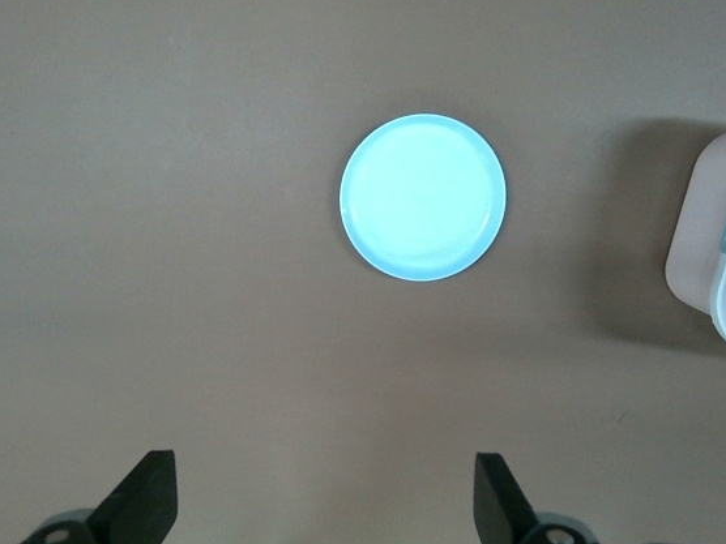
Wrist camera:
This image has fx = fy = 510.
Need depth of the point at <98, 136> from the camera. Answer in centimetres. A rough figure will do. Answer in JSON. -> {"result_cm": 60}
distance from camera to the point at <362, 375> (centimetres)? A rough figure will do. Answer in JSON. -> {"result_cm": 63}
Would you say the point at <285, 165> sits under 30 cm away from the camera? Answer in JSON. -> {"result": false}
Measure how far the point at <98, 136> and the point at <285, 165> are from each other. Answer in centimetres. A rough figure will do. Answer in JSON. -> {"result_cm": 23}
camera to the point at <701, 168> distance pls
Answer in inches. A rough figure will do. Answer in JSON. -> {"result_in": 21}
